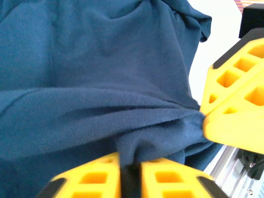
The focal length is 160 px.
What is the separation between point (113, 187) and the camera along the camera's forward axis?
5.8cm

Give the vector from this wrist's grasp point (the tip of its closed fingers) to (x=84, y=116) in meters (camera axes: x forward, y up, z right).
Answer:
(0.000, 0.025, -0.027)

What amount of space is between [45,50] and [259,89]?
0.190 metres

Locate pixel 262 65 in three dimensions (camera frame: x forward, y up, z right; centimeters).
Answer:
(8.2, 1.7, 6.8)

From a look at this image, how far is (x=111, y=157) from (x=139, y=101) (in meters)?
0.033

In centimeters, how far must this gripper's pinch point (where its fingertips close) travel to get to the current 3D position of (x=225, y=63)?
8.0

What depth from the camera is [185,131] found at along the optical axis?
79 mm

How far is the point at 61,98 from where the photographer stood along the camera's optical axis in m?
0.095

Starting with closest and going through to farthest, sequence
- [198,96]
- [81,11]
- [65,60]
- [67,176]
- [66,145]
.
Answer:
[67,176], [66,145], [65,60], [81,11], [198,96]

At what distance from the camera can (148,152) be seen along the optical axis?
0.245 ft

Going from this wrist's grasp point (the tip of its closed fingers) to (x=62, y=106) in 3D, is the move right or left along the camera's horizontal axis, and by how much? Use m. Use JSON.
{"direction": "left", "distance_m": 0.040}

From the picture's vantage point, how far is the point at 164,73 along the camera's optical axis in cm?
22.7

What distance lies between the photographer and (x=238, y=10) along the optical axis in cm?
46.7

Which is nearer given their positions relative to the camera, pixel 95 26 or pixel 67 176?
pixel 67 176

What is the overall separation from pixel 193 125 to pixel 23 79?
6.37 inches

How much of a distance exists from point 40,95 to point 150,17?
22.6 cm

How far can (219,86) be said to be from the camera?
0.293 ft

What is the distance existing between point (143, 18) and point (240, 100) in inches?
8.63

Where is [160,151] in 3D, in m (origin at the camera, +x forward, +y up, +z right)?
(0.073, -0.023, 0.014)

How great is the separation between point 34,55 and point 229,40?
43.9 cm

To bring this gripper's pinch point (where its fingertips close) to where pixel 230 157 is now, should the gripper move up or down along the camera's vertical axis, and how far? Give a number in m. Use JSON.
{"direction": "down", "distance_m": 0.077}

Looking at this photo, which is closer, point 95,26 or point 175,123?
point 175,123

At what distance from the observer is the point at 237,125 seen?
0.247 feet

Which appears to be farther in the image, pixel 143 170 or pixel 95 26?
pixel 95 26

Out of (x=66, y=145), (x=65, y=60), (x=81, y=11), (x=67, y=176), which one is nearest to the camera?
(x=67, y=176)

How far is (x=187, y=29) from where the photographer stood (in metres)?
0.322

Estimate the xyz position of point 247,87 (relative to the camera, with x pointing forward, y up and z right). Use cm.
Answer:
(8.0, 0.6, 5.9)
